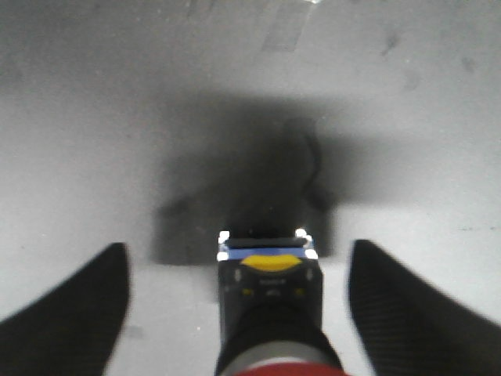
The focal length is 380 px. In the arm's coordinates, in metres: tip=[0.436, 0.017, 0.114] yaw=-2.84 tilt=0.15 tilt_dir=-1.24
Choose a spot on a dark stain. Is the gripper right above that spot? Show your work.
Dark stain: at (468, 63)
Where the gripper would land: (240, 268)
Gap right in the picture ≈ 0.073 m
Gap up in the picture ≈ 0.063 m
Picture right, in the arm's axes = (cos(yaw), sin(yaw)) = (cos(-2.84), sin(-2.84)) = (-0.955, -0.297)
Picture up, in the arm's axes = (-sin(yaw), cos(yaw)) = (0.297, -0.955)
Move = gap right × picture right + gap up × picture up = 0.073 × (-0.955, -0.297) + 0.063 × (0.297, -0.955) = (-0.051, -0.082) m
Goal = tip + move = (0.436, 0.017) + (-0.051, -0.082) = (0.385, -0.065) m
Distance to move = √((-0.051)² + (-0.082)²) = 0.097 m
Lined up (within 0.02 m)? 0.097 ≥ 0.02, so no
